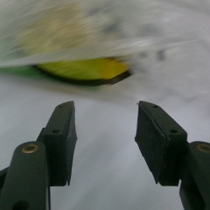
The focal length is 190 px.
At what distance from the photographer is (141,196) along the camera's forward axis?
135 mm

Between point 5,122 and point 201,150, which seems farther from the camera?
point 5,122

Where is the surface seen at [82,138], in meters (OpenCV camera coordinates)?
(-0.018, 0.026, 0.147)

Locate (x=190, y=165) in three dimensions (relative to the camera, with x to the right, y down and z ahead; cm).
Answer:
(2.8, 2.0, 6.6)

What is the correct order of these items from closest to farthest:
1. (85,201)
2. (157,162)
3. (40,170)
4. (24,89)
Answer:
(40,170) < (157,162) < (85,201) < (24,89)

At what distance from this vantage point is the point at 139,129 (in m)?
0.100

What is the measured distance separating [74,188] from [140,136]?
0.065 m

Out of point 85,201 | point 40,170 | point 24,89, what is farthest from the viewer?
point 24,89

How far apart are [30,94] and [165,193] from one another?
13.1 cm

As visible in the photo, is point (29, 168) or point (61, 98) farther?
point (61, 98)

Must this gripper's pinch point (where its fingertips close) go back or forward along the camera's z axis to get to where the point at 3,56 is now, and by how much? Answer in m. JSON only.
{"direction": "forward", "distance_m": 0.055}

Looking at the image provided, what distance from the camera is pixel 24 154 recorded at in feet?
0.214

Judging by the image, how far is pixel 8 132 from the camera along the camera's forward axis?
0.140m

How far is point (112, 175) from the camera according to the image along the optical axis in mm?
137

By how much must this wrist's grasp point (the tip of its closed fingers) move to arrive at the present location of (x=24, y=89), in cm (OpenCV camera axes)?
(-7.0, -2.1, 4.7)

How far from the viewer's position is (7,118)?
145mm

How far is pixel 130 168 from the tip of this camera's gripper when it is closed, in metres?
0.052

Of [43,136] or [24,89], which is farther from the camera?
[24,89]

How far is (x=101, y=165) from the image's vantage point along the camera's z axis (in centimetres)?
13.9

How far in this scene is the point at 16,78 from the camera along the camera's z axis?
0.539 feet

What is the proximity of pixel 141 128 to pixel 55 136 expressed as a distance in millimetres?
44

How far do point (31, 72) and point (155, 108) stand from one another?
125mm

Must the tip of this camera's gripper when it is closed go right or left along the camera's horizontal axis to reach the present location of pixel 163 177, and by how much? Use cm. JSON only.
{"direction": "right", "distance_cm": 2.3}

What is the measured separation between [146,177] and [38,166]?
4.00 inches

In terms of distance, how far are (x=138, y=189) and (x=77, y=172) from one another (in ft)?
0.147

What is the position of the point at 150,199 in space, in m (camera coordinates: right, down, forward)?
(0.032, 0.066, 0.136)

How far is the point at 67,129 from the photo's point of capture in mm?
79
